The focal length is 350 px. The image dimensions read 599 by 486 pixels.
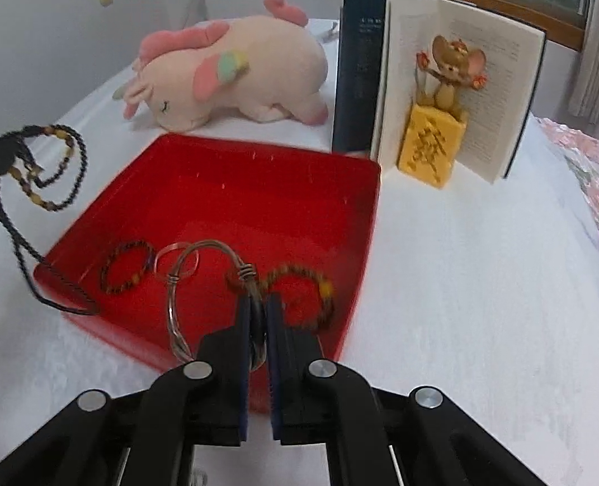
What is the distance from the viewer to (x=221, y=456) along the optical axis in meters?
0.20

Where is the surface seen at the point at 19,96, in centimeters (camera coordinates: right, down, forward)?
(-101.5, -52.6, 85.9)

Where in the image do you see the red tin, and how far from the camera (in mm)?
(286,180), 362 mm

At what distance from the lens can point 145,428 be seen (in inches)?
2.23

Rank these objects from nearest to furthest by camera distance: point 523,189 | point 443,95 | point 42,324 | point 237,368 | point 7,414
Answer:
point 237,368 < point 7,414 < point 42,324 < point 443,95 < point 523,189

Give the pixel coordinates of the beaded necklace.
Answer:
[51, 169]

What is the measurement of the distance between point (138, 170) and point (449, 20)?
39.6 cm

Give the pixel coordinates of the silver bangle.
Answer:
(202, 281)

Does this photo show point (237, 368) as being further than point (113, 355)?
No

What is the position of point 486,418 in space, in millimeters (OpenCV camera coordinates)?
(149, 137, 214)

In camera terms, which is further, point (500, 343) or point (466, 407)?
point (500, 343)

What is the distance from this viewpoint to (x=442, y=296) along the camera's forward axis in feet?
0.96

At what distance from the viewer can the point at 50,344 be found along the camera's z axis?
24.9cm

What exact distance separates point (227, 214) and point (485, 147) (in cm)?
33.0

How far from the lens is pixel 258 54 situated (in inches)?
15.64

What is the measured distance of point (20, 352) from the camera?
23.9cm

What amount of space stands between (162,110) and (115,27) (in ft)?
4.30

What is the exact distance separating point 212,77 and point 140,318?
11.89 inches

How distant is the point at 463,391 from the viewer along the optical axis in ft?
0.76

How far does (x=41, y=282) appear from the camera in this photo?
0.721 ft
